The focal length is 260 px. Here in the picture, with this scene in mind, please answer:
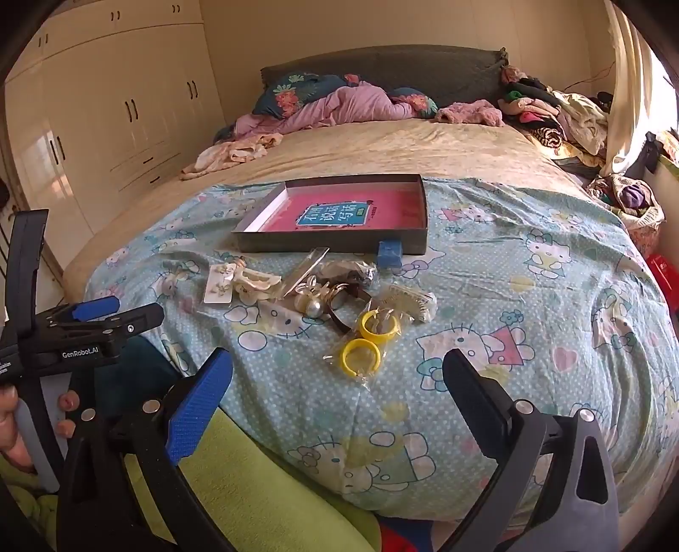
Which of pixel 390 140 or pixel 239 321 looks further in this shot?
pixel 390 140

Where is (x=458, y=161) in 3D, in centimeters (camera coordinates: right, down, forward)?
(35.5, -34.4, 65.2)

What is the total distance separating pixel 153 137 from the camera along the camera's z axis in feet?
5.546

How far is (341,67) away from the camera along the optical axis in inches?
64.85

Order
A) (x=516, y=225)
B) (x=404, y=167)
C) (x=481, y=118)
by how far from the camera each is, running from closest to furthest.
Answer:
1. (x=516, y=225)
2. (x=404, y=167)
3. (x=481, y=118)

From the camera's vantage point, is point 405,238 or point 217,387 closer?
point 217,387

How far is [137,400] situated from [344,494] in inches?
9.16

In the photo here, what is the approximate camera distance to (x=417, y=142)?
85.8 centimetres

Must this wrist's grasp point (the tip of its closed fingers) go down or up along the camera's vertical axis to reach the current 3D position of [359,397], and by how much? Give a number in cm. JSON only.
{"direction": "down", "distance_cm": 7.0}

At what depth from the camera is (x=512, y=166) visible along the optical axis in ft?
2.016

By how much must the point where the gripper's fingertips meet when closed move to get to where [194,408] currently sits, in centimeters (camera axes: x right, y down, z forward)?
(-5.3, 1.1, -5.3)

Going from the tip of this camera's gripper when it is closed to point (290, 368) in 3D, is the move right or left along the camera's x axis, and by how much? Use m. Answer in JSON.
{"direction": "left", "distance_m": 0.048}

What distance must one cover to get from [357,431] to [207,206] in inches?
25.61

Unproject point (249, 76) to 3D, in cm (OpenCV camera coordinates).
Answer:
(-92.6, -214.0, 202.5)

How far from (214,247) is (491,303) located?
454 mm

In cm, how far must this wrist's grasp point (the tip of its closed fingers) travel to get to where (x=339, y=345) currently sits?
13.1

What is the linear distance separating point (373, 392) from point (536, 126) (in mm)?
1766

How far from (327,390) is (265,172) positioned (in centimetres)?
74.7

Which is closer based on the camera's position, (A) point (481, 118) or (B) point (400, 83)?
(A) point (481, 118)

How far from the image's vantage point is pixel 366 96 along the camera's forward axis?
51.25 inches

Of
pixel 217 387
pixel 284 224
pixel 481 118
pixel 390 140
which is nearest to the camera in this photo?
pixel 217 387

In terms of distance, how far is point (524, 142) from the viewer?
0.841 meters

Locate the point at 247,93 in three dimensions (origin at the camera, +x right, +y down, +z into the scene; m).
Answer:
(-0.971, -2.012, 2.175)

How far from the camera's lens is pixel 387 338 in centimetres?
23.9

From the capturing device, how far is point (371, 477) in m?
0.181

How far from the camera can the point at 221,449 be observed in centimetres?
19.1

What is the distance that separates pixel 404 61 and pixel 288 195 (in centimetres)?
187.4
